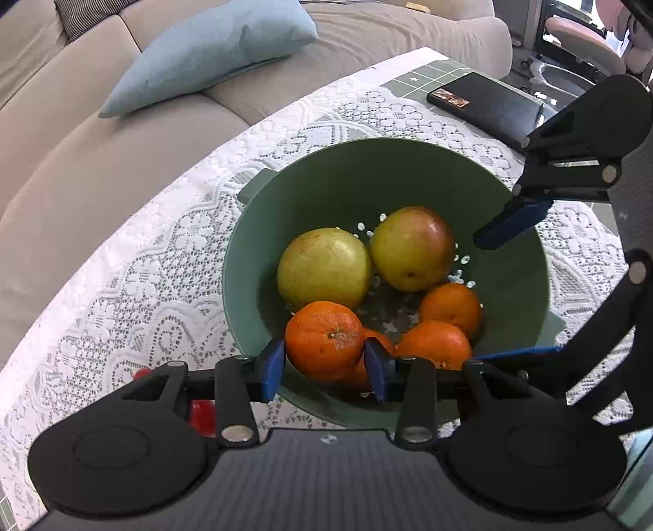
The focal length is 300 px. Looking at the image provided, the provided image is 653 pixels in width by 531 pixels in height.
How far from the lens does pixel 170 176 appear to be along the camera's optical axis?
0.37 metres

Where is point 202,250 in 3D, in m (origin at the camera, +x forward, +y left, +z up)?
(0.289, 0.127, 0.022)

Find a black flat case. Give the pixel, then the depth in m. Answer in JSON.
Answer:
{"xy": [485, 106], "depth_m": 0.330}

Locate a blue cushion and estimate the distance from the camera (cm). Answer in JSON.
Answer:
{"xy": [212, 49], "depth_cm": 40.5}

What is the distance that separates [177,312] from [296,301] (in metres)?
0.14

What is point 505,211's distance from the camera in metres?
0.14

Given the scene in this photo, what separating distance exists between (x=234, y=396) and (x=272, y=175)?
0.537ft

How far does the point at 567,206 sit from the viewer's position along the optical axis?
25.6 centimetres

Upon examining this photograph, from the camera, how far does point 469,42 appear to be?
0.60 metres

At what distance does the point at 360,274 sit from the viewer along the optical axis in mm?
200

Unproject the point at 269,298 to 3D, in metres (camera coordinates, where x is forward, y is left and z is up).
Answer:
(0.209, 0.041, -0.017)

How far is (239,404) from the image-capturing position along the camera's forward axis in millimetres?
73

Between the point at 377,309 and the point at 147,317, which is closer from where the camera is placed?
the point at 377,309

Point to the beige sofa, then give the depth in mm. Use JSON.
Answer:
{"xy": [82, 172], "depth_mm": 411}

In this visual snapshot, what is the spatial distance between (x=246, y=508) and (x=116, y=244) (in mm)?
385

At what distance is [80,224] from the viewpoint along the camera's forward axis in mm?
354

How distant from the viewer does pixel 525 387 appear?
2.89 inches

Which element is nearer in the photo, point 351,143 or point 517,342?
point 517,342

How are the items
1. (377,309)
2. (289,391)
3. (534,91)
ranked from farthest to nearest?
(534,91) > (377,309) > (289,391)

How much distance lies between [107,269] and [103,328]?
0.258 feet
